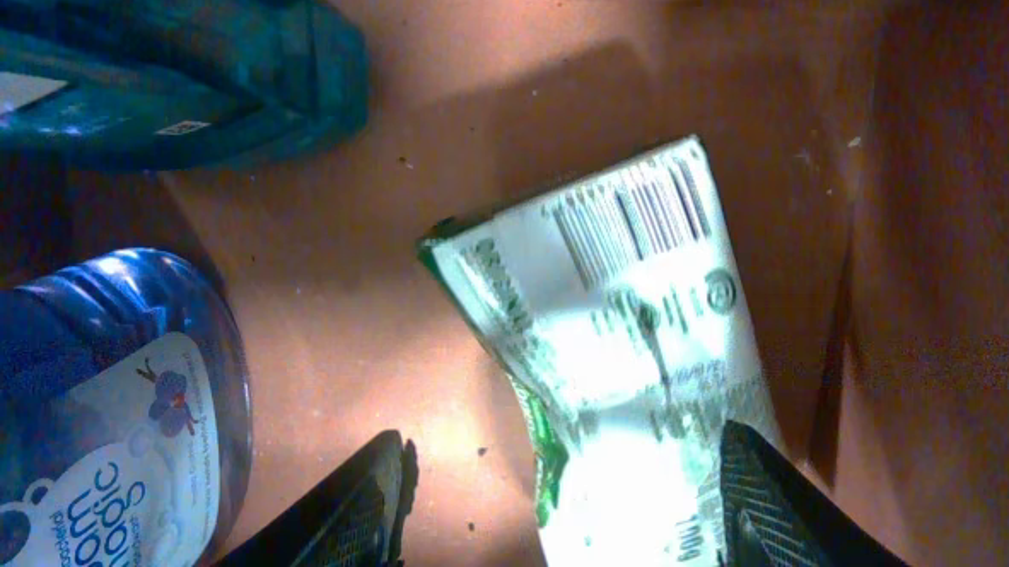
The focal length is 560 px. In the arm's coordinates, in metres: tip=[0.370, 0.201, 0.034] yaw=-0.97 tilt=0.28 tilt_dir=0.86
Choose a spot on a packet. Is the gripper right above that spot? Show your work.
Packet: at (624, 328)
Where the gripper would land: (545, 430)
Error right in the picture ≈ 0.015 m
Error up in the picture ≈ 0.021 m
Picture right, in the arm's axes = (cos(yaw), sin(yaw)) = (cos(-0.97), sin(-0.97)) = (0.565, -0.825)
Picture up, in the arm's axes = (-sin(yaw), cos(yaw)) = (0.825, 0.565)
Move = error right × picture right + error up × picture up = 0.015 × (0.565, -0.825) + 0.021 × (0.825, 0.565) = (0.026, -0.001) m
Goal = tip + move = (0.370, 0.201) + (0.026, -0.001) = (0.396, 0.200) m
Length of the move = √(0.026² + (-0.001)²) = 0.026 m
Lined up (within 0.02 m)? 0.026 ≥ 0.02, so no
